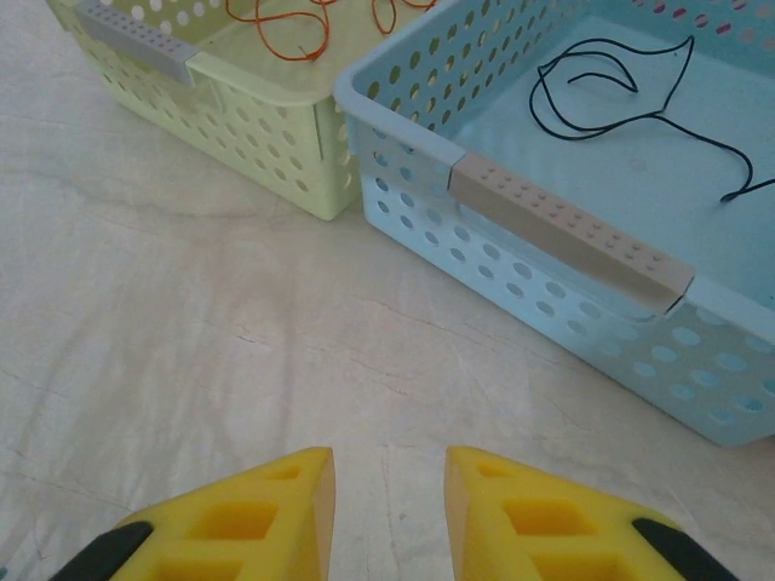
the light blue basket at column 434, row 103 depth along approach from the gripper tips (inches)	7.8
the yellow-green basket at column 191, row 69 depth along approach from the gripper tips (inches)	5.9
the light blue basket at column 434, row 103 lateral offset from jaws (inches)	right by 1.0
pre-approach TCP alignment for the yellow-green basket at column 191, row 69 (inches)	left by 3.2, up by 2.7
